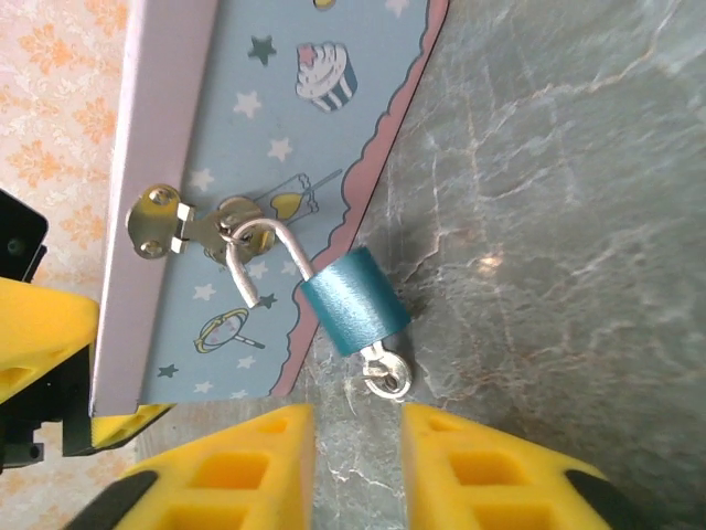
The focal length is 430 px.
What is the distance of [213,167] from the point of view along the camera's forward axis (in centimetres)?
11.7

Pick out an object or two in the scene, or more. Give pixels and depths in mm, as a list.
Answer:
- silver key (386,373): 124 mm
- small teal padlock (353,300): 107 mm
- pastel blue-and-pink cartoon tin (276,120): 117 mm

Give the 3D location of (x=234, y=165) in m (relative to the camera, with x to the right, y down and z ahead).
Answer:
(-0.034, -0.027, 0.119)

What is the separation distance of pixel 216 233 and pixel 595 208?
9.6cm

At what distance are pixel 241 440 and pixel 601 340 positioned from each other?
0.07m

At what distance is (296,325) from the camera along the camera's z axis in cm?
16.3

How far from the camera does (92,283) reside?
0.59 meters

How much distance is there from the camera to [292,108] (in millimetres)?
117

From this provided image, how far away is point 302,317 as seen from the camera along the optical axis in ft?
0.53

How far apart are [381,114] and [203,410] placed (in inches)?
10.63

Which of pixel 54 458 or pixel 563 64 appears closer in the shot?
pixel 563 64

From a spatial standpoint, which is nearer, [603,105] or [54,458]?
[603,105]

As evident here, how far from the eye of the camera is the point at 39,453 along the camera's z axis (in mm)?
216

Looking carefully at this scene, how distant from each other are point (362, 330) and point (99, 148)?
61.1 centimetres

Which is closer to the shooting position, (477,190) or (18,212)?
(477,190)

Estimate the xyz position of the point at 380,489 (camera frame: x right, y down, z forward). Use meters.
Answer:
(0.007, 0.067, 0.126)

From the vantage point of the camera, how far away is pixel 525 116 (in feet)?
0.31

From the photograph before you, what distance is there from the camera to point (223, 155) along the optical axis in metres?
0.12
